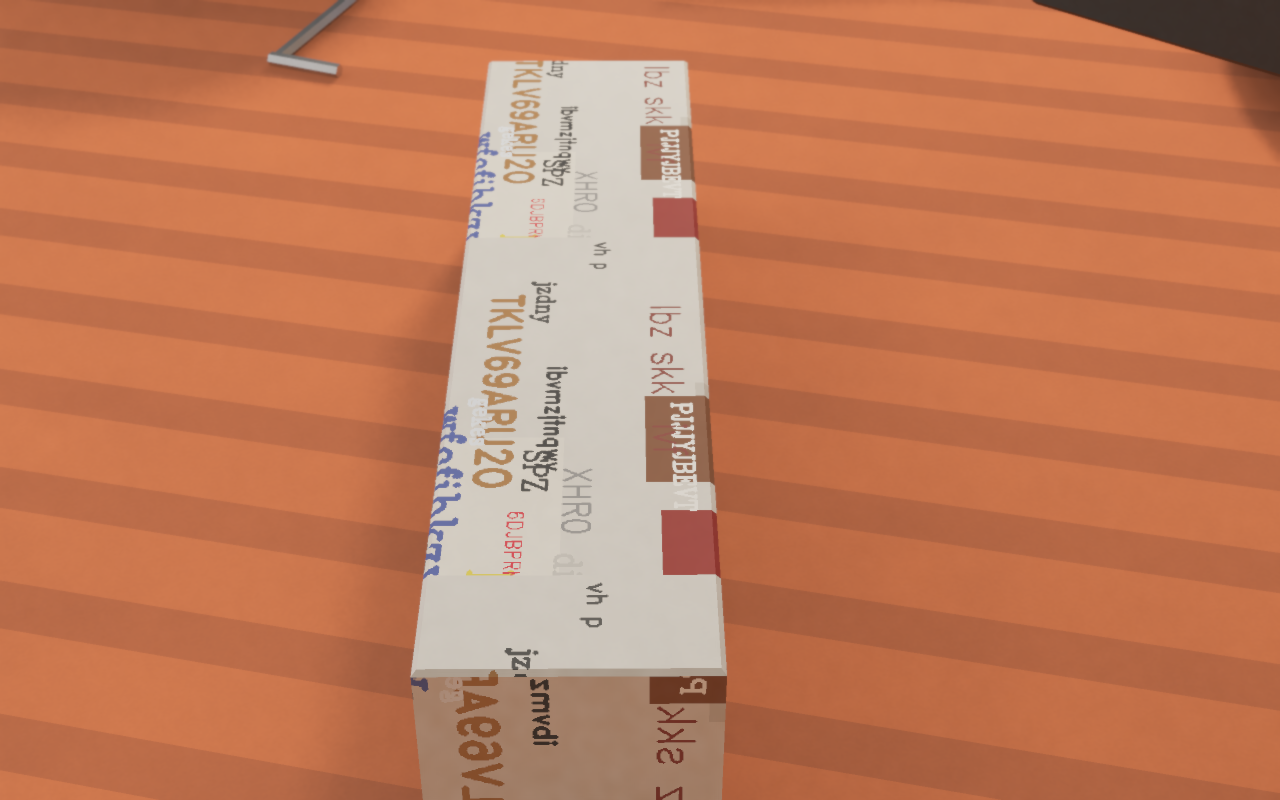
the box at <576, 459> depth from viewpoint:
298 mm
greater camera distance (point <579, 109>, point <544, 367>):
point <579, 109>
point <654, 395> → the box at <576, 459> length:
22 mm
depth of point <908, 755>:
297 mm
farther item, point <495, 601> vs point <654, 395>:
point <654, 395>
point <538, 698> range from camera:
263 mm
